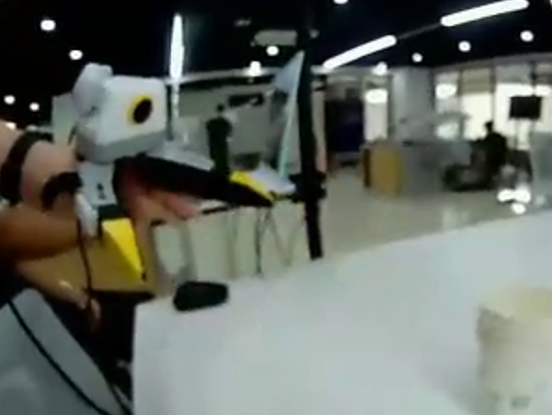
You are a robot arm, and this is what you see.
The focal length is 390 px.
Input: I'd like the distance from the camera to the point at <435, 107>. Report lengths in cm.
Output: 578.1
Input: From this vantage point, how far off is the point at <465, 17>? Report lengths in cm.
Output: 420.3
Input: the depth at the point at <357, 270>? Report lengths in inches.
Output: 27.0
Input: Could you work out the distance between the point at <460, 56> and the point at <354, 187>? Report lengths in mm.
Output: 2739
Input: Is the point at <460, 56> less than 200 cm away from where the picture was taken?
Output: no
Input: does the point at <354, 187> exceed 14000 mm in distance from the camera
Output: no
